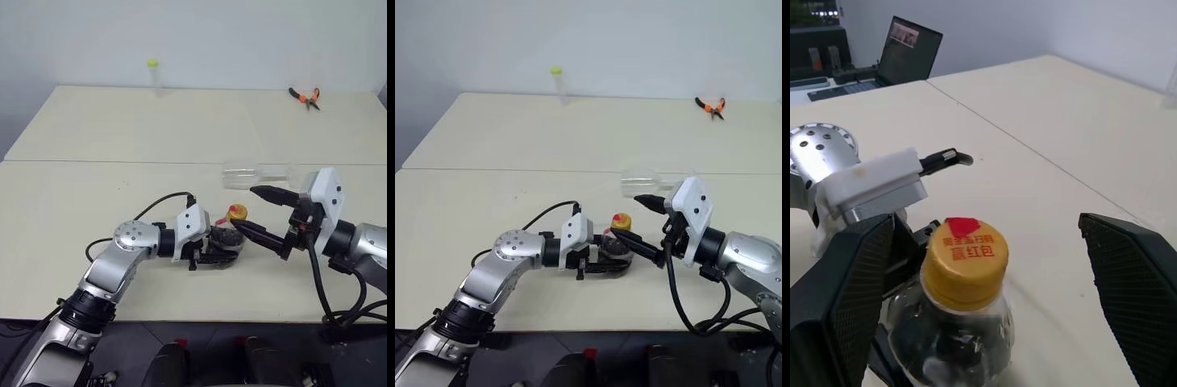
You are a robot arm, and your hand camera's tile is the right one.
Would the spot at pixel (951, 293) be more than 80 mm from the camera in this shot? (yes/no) yes
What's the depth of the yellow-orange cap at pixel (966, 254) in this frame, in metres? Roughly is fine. 0.11 m.
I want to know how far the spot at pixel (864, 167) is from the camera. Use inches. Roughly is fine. It's roughly 5 in from the lens.
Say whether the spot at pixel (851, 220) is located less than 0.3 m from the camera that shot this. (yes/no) yes
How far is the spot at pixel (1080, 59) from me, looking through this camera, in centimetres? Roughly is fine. It's 80 cm away.
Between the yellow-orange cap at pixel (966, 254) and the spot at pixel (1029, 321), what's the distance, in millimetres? That's roughly 168 mm.
